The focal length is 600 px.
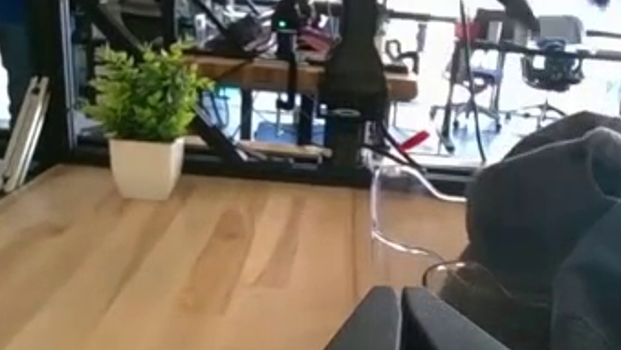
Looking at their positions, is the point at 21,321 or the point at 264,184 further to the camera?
the point at 264,184

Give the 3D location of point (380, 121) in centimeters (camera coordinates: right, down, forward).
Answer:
(9.1, -6.7, 76.9)

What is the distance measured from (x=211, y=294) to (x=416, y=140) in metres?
0.457

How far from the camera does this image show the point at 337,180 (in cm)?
75.6

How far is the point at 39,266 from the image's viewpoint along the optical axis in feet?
1.657

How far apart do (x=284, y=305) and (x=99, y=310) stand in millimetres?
138

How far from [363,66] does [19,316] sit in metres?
0.452

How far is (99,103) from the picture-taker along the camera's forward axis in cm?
63.0

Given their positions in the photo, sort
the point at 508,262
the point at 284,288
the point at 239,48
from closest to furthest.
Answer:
1. the point at 508,262
2. the point at 284,288
3. the point at 239,48

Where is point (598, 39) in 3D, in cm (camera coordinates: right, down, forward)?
(205.5, -96.7, 415.7)

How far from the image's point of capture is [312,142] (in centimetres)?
85.6

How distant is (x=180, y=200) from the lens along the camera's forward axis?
26.57 inches

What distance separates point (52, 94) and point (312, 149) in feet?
1.074

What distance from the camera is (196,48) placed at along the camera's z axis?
1877 mm

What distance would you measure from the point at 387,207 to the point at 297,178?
130mm

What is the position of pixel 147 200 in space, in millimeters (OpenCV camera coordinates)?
(-177, 29, 667)

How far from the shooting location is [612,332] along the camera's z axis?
243 mm

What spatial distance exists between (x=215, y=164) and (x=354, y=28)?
0.236m

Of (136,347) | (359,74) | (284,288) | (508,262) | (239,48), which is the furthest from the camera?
(239,48)

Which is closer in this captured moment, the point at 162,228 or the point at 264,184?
the point at 162,228

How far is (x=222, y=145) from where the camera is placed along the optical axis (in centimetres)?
75.0

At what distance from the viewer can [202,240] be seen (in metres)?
0.577

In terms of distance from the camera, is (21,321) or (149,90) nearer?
(21,321)
